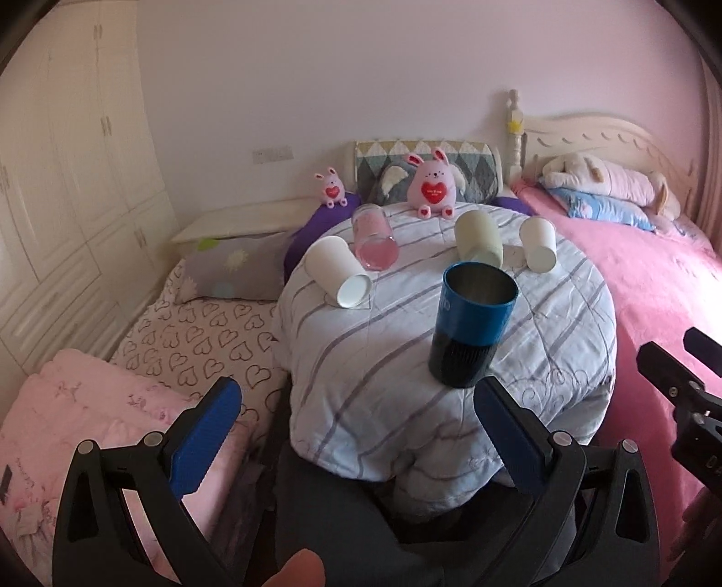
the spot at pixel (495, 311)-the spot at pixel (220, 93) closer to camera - The spot at pixel (495, 311)
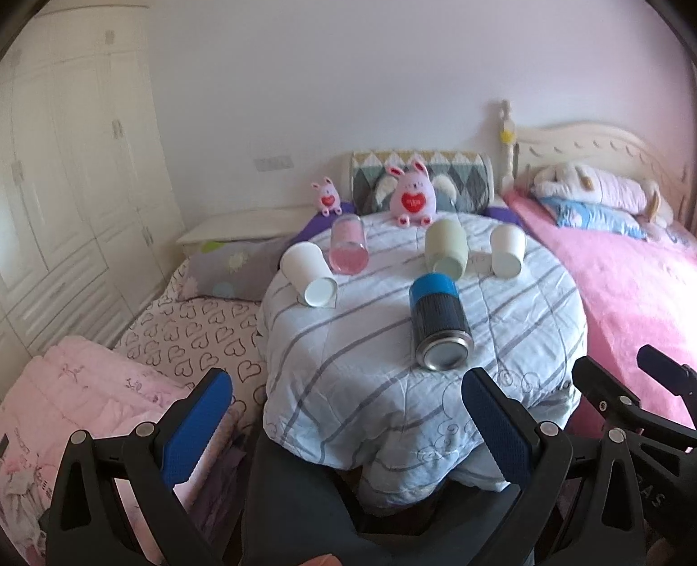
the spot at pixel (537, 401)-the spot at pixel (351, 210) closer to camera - The spot at pixel (537, 401)
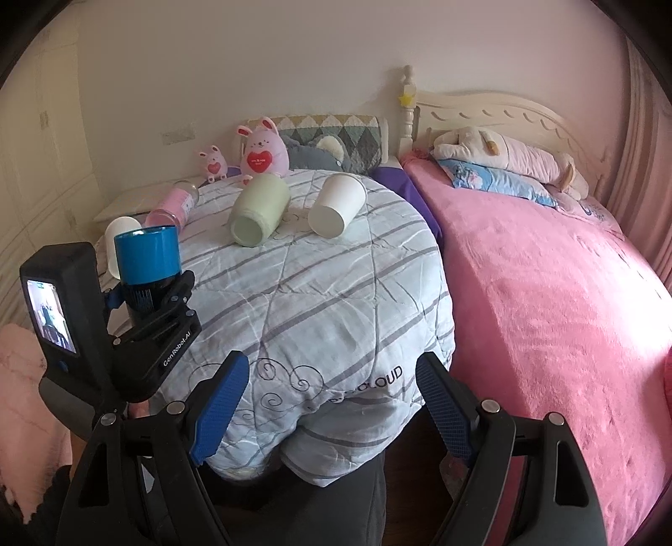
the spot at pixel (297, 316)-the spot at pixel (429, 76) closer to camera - The spot at pixel (297, 316)
